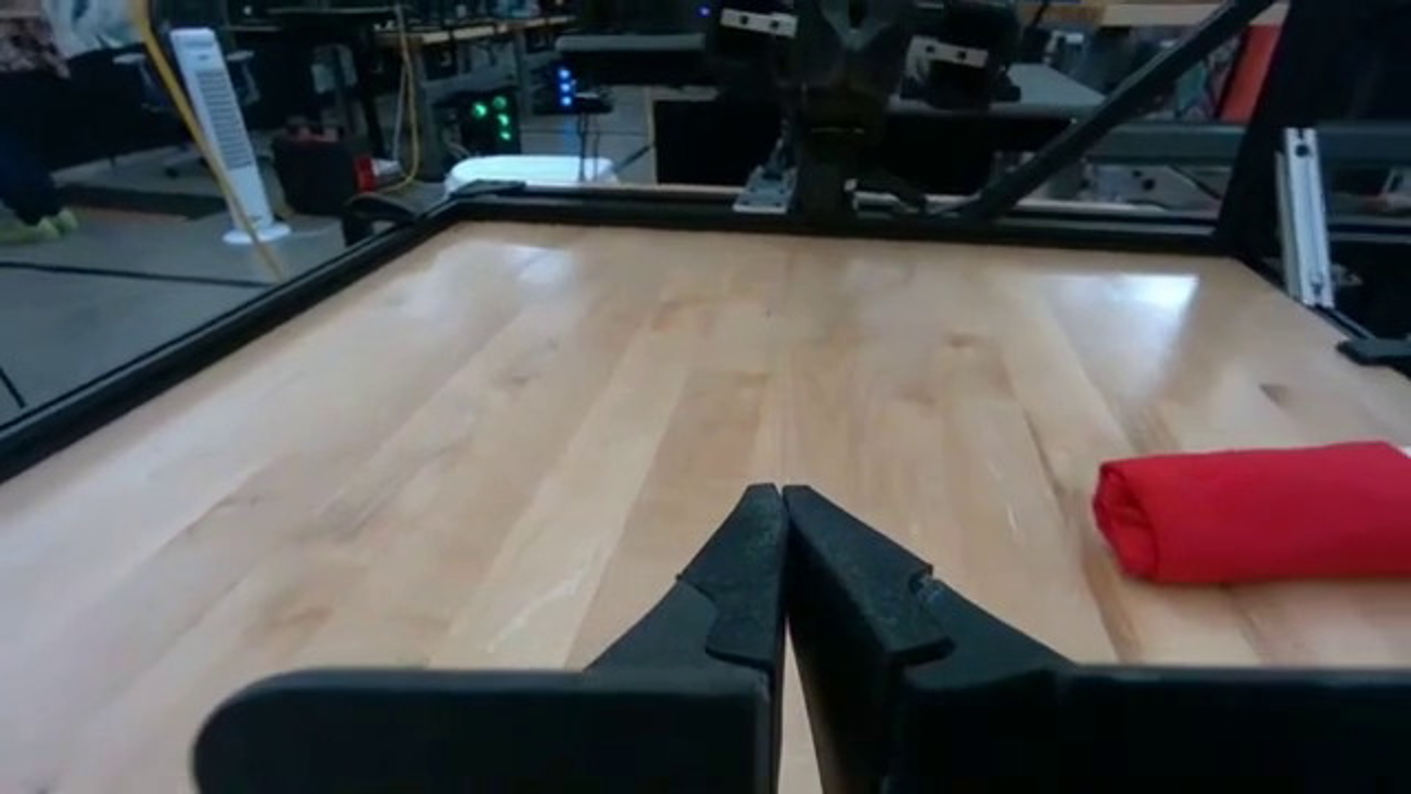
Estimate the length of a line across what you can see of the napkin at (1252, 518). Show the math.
Actual size ~ 5.5 cm
Edge pixels: (1249, 450), (1255, 582)
Size in the image = sqrt((1255 - 1249)**2 + (582 - 450)**2) = 132 px
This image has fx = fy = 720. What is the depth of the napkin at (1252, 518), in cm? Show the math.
Depth = focal length * actual size / size in the image = 720 * 5.5 / 132 = 30.0 cm
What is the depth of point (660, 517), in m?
0.324
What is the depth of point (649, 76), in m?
1.061
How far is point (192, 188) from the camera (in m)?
4.376
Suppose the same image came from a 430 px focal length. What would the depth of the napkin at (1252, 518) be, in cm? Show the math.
Depth = focal length * actual size / size in the image = 430 * 5.5 / 132 = 17.9 cm
